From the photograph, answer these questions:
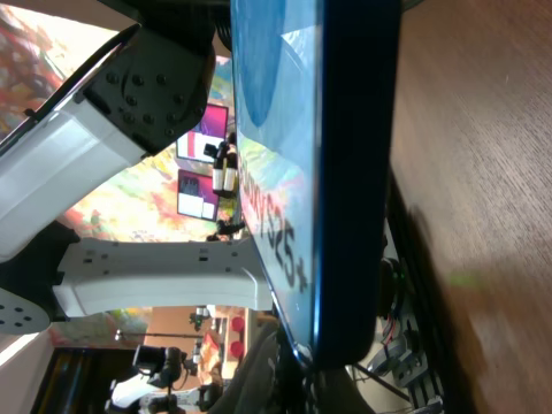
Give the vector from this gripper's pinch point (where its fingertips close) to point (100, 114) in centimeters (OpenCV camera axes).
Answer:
(-11.4, -9.2, 14.2)

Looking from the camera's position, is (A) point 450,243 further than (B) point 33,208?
Yes

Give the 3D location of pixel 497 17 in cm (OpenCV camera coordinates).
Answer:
(20.7, -17.7, 33.3)

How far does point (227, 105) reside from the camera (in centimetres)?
254.3

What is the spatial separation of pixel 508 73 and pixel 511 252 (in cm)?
15.6

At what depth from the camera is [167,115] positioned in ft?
0.771

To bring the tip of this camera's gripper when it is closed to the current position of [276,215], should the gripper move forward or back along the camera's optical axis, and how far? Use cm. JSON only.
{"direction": "back", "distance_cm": 3.8}

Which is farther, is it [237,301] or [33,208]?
[237,301]

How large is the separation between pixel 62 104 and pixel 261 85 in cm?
22.3

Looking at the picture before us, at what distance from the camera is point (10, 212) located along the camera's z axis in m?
0.288

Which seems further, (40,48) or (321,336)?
(40,48)

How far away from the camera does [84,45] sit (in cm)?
247.9

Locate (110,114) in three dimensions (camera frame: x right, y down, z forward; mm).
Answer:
(-101, -57, 235)

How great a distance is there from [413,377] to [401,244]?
14.8 cm

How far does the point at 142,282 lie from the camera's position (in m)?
0.350

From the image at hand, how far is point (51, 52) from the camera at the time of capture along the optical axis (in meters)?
2.511

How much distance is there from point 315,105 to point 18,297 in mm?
372

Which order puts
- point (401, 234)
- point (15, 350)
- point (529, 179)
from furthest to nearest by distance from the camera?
point (15, 350) → point (401, 234) → point (529, 179)

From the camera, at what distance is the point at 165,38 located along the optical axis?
0.213m

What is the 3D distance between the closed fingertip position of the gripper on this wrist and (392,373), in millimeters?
348

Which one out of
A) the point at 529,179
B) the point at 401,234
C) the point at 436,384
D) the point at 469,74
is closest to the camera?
the point at 529,179

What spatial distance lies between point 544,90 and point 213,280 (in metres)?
0.319

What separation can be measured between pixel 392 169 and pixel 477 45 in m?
0.187

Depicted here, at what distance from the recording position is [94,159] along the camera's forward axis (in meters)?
0.259

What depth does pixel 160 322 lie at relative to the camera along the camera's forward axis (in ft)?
11.783

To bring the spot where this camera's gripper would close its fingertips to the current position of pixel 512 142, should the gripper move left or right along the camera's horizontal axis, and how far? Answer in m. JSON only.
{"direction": "right", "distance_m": 0.192}

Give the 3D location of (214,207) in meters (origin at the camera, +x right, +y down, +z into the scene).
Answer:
(-0.482, 0.005, 3.004)
